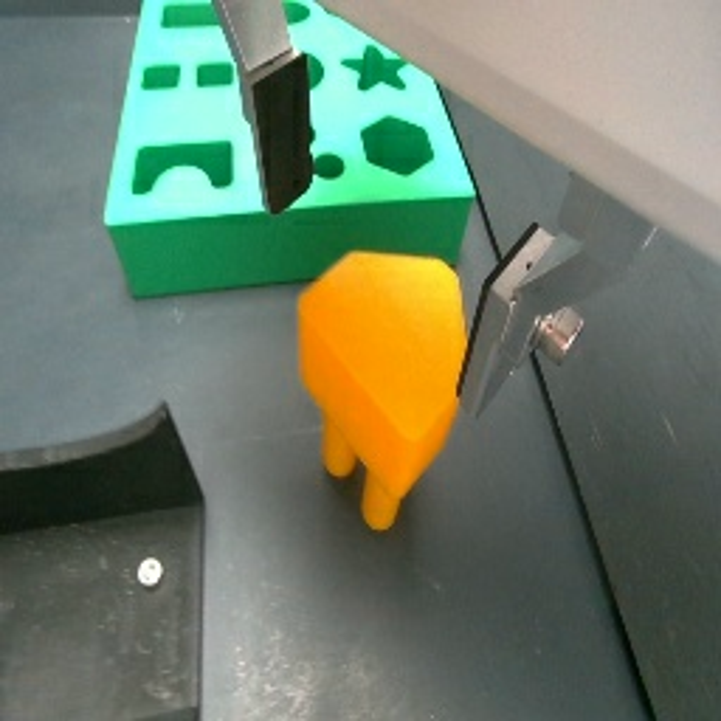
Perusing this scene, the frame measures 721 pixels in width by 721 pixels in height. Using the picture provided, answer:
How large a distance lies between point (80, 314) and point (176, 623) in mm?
171

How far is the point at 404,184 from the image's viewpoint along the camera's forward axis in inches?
11.24

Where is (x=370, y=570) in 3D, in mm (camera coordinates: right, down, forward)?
(9, 82, 227)

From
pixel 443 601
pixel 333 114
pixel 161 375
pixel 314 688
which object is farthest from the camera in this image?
pixel 333 114

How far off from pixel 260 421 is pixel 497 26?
22.0cm

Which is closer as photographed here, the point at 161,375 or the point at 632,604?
the point at 632,604

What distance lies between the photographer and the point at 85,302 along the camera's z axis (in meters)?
0.291

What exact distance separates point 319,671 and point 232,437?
0.106 meters

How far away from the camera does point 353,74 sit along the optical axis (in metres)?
0.341

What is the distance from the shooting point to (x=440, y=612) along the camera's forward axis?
0.220m

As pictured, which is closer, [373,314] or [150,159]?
[373,314]

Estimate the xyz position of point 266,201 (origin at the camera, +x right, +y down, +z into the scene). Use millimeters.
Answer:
(-34, -47, 174)

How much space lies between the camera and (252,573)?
0.730 ft

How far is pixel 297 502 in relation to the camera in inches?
9.47

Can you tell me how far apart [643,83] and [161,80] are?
14.43 inches

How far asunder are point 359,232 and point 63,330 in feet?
0.645

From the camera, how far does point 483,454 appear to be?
0.855ft

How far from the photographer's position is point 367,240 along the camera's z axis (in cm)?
29.7

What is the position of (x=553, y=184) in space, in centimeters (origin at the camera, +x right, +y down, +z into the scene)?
(14.2, -9.3, 30.9)

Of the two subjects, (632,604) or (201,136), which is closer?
(632,604)

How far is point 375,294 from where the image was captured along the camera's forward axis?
0.172 meters

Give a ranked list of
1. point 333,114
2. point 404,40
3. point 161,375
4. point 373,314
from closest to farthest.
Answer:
point 404,40 < point 373,314 < point 161,375 < point 333,114

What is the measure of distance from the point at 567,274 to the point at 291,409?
0.191 meters
